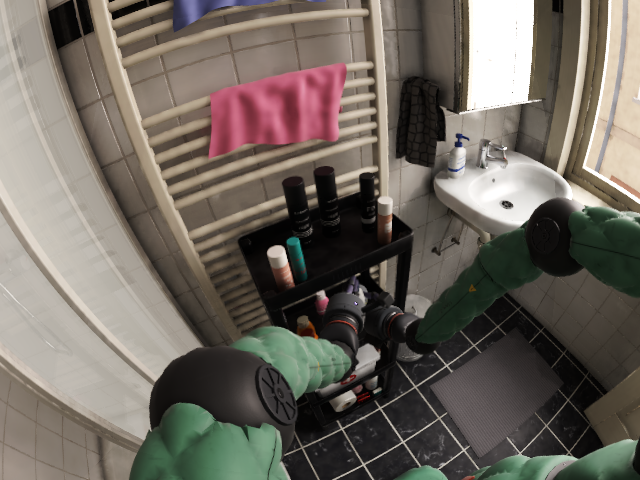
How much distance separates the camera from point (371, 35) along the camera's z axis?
56.5 cm

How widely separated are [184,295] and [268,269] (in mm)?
378

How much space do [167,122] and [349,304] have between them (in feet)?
1.806

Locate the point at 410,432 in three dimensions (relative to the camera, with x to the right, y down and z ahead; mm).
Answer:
(400, 851, 1106)

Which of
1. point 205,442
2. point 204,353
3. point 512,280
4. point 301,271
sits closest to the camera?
point 205,442

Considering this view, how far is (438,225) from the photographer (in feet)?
4.034

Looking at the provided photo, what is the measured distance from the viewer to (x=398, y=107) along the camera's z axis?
0.816 meters

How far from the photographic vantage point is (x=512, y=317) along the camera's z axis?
1452 millimetres

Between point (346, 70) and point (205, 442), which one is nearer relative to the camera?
point (205, 442)

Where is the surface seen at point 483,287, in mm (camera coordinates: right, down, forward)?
(239, 70, 394)

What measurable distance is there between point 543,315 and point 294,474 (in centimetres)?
152.7

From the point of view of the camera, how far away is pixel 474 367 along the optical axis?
1279 mm

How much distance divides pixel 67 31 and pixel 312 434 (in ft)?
5.252

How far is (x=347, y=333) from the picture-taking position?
518mm

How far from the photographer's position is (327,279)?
1.888 feet

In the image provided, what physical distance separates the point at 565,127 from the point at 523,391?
1.227m

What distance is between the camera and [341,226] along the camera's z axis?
729mm

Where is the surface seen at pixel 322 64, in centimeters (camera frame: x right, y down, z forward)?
(0.6, -42.9, 65.3)

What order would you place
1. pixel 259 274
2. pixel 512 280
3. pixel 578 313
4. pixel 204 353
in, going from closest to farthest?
pixel 204 353, pixel 512 280, pixel 259 274, pixel 578 313

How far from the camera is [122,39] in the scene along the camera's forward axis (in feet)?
1.210

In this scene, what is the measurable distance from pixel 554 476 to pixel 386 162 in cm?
78.0

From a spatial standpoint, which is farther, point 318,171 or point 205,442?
point 318,171

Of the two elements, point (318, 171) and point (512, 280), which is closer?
point (512, 280)
